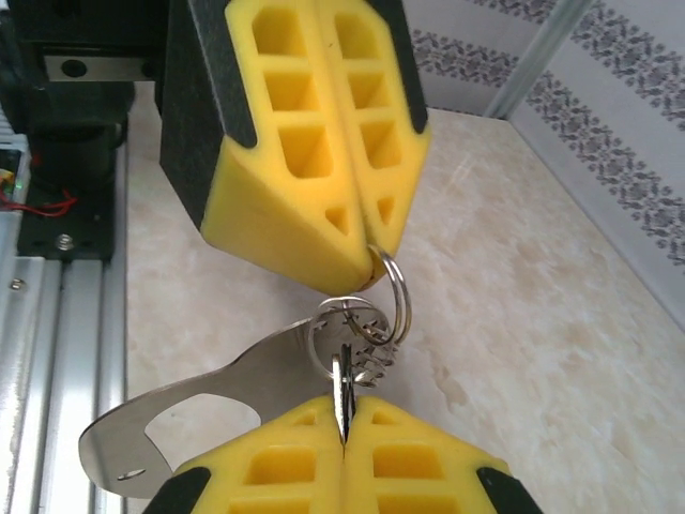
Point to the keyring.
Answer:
[398, 291]

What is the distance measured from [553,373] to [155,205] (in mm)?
458

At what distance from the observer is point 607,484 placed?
0.391 meters

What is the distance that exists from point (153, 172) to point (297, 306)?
217mm

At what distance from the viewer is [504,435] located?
0.388 meters

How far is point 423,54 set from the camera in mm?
771

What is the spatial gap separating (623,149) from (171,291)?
73.8 cm

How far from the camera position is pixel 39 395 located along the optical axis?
28.6cm

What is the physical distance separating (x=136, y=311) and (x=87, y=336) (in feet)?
0.131

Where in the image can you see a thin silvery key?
[340, 383]

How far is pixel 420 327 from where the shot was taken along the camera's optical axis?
0.436 m

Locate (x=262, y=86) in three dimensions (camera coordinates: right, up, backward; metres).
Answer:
(-0.015, 0.032, -0.077)

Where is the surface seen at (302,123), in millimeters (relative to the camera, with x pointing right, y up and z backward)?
(-8, 27, -81)

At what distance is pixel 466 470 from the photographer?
6.2 centimetres

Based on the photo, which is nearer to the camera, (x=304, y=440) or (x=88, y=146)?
(x=304, y=440)

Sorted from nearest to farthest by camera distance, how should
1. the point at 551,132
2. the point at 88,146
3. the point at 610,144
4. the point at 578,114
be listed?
the point at 88,146
the point at 610,144
the point at 578,114
the point at 551,132

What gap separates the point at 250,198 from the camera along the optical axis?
0.259 ft

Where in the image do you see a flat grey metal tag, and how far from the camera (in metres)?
(203, 402), 0.319 metres

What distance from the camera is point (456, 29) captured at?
749 mm

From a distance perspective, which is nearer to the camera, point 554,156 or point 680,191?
point 680,191
